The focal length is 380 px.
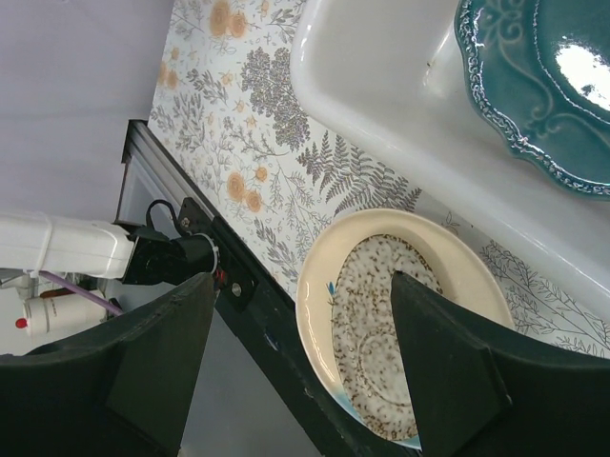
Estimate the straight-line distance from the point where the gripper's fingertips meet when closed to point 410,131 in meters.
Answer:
0.124

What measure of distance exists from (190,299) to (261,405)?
48.8 cm

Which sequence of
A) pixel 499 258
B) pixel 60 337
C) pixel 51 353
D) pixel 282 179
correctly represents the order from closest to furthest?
pixel 51 353, pixel 499 258, pixel 282 179, pixel 60 337

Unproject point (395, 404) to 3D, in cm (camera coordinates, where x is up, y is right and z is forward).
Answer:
(-15.0, 7.8, 32.4)

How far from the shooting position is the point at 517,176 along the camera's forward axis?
224 millimetres

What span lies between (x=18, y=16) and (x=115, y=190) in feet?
1.119

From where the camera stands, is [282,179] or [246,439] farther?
[246,439]

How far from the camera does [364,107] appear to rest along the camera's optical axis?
0.233 metres

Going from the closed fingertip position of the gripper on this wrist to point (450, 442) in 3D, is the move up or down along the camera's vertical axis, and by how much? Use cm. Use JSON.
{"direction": "down", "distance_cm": 3.2}

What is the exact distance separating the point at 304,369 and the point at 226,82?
388 millimetres

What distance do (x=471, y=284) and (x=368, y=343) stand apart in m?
0.109

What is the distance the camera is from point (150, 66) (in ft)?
2.051

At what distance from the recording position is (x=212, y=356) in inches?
24.49

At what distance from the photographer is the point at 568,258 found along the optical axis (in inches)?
6.43

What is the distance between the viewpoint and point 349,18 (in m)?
0.247

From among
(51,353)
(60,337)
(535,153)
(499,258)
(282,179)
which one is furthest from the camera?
(60,337)

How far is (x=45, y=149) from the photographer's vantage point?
617 millimetres

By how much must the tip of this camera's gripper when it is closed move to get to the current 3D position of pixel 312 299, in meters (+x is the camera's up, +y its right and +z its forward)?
(-0.049, 0.008, 0.231)

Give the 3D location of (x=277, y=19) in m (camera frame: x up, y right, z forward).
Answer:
(0.241, -0.031, 0.419)

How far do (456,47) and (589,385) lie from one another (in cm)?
31.4

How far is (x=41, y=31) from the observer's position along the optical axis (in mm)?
505

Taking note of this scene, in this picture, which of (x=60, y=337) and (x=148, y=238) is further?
(x=60, y=337)

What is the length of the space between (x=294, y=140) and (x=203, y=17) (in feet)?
0.792

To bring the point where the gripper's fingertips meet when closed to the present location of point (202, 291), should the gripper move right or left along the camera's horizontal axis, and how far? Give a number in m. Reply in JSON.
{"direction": "left", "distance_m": 0.035}

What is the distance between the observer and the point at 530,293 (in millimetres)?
288

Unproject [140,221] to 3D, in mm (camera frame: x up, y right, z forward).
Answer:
(22, -324, 733)
